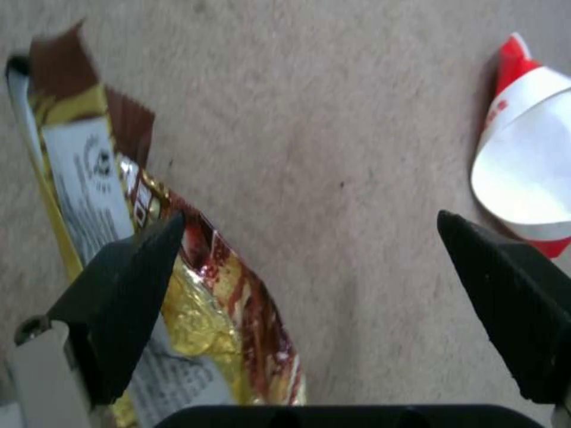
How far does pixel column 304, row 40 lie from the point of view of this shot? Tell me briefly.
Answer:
Close to 169 mm.
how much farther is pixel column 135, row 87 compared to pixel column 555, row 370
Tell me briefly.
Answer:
By about 59 mm.
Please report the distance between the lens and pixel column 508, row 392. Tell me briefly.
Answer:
The depth is 236 mm.
